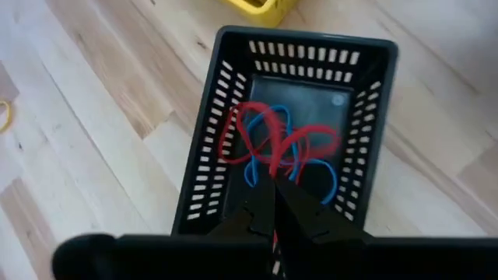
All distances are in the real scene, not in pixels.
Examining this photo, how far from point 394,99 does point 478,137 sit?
0.060 meters

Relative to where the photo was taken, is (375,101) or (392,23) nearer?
(375,101)

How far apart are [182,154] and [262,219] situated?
175 mm

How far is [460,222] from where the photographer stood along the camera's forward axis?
0.173m

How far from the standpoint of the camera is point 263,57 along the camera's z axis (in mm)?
187

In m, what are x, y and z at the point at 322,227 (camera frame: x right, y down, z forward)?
(0.018, 0.021, 0.061)

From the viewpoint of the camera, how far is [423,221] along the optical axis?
0.586 ft

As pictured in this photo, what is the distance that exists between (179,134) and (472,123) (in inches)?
8.98

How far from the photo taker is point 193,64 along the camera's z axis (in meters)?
0.234

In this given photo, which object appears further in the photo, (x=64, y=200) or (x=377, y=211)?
(x=64, y=200)

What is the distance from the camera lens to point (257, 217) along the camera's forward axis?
0.218 feet

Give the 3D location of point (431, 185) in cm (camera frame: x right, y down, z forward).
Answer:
(13.1, 3.2, 18.0)

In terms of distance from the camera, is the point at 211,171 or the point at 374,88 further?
the point at 211,171

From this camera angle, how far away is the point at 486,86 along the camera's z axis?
17.7cm

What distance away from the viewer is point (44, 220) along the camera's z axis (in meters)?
0.259

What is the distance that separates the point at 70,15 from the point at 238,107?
0.232 meters

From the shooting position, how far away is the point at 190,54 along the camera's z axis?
0.236m
